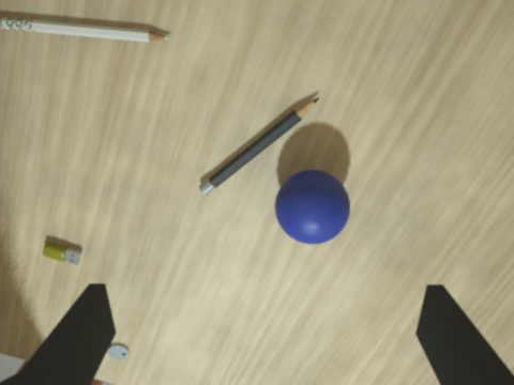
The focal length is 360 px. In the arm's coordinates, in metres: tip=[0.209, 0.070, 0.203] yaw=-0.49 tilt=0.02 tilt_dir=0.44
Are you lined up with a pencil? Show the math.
Pencil: at (256, 148)
Where the gripper would land: (263, 146)
Gap right in the picture ~ -0.006 m
Gap up in the picture ~ -0.002 m
Picture right, in the arm's axes = (cos(yaw), sin(yaw)) = (cos(-0.49), sin(-0.49)) = (0.882, -0.471)
Picture up, in the arm's axes = (-sin(yaw), cos(yaw)) = (0.471, 0.882)
Move = gap right * picture right + gap up * picture up = -0.006 * (0.882, -0.471) + (-0.002) * (0.471, 0.882) = (-0.006, 0.001) m
Target = tip + move = (0.209, 0.070) + (-0.006, 0.001) = (0.203, 0.071) m
Length of the move = sqrt((-0.006)**2 + 0.001**2) = 0.006 m
Lined up (within 0.02 m)? 0.006 < 0.02, so yes
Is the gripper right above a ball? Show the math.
Ball: at (312, 206)
Where the gripper would land: (263, 146)
Gap right in the picture ~ 0.033 m
Gap up in the picture ~ -0.030 m
Picture right, in the arm's axes = (cos(yaw), sin(yaw)) = (cos(-0.49), sin(-0.49)) = (0.882, -0.471)
Picture up, in the arm's axes = (-sin(yaw), cos(yaw)) = (0.471, 0.882)
Move = gap right * picture right + gap up * picture up = 0.033 * (0.882, -0.471) + (-0.030) * (0.471, 0.882) = (0.015, -0.042) m
Target = tip + move = (0.209, 0.070) + (0.015, -0.042) = (0.224, 0.028) m
Length of the move = sqrt(0.015**2 + (-0.042)**2) = 0.045 m
Lined up (within 0.02 m)? 0.045 >= 0.02, so no
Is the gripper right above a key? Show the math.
Key: at (118, 351)
Where the gripper would land: (263, 146)
Gap right in the picture ~ -0.148 m
Gap up in the picture ~ -0.216 m
Picture right, in the arm's axes = (cos(yaw), sin(yaw)) = (cos(-0.49), sin(-0.49)) = (0.882, -0.471)
Picture up, in the arm's axes = (-sin(yaw), cos(yaw)) = (0.471, 0.882)
Move = gap right * picture right + gap up * picture up = -0.148 * (0.882, -0.471) + (-0.216) * (0.471, 0.882) = (-0.232, -0.121) m
Target = tip + move = (0.209, 0.070) + (-0.232, -0.121) = (-0.023, -0.051) m
Length of the move = sqrt((-0.232)**2 + (-0.121)**2) = 0.262 m
Lined up (within 0.02 m)? 0.262 >= 0.02, so no
